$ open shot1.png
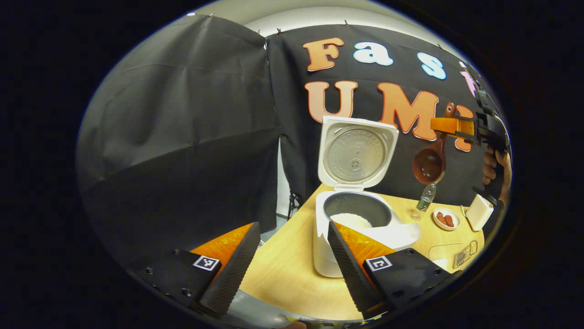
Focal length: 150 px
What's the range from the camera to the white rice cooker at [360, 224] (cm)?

I'd say 41.8 centimeters.

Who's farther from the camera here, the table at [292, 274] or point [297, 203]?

I think point [297, 203].

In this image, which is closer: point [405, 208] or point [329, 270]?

The closer one is point [329, 270].

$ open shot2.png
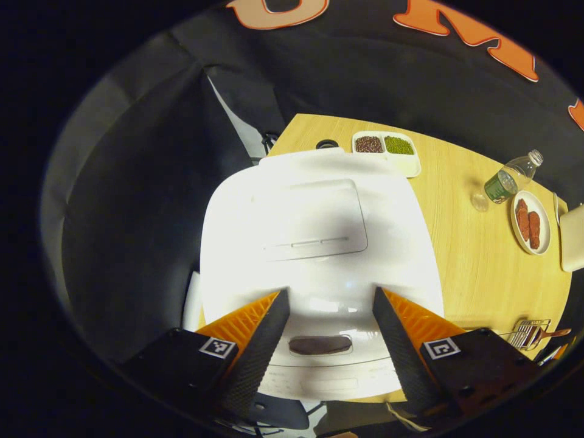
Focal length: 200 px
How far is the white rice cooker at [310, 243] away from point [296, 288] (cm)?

Close to 4.9 centimeters.

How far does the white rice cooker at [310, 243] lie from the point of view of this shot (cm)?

17.8 centimeters, roughly.

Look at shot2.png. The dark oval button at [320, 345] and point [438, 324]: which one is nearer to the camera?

Point [438, 324], it seems.

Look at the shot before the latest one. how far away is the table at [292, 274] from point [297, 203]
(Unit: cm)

Estimated: 100.3 centimeters.

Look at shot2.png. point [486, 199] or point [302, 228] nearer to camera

Point [302, 228] is nearer the lens.

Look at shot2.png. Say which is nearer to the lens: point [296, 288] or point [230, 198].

Point [296, 288] is nearer.

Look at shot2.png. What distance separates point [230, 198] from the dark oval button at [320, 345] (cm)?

Straight line: 20.4 centimeters.

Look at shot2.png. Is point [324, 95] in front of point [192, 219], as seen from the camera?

yep

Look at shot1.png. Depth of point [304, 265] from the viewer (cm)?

Somewhere near 31.5 centimeters.

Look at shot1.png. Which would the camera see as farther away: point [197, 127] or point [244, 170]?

Point [244, 170] is deeper.

